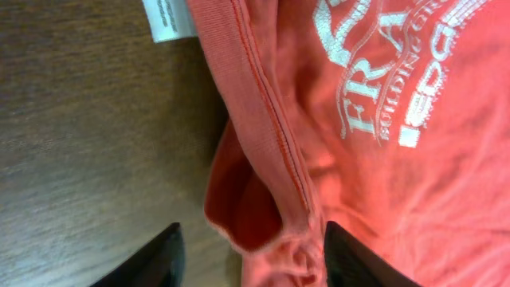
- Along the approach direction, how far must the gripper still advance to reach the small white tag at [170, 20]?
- 3.6 cm
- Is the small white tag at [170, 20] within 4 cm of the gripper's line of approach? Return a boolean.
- False
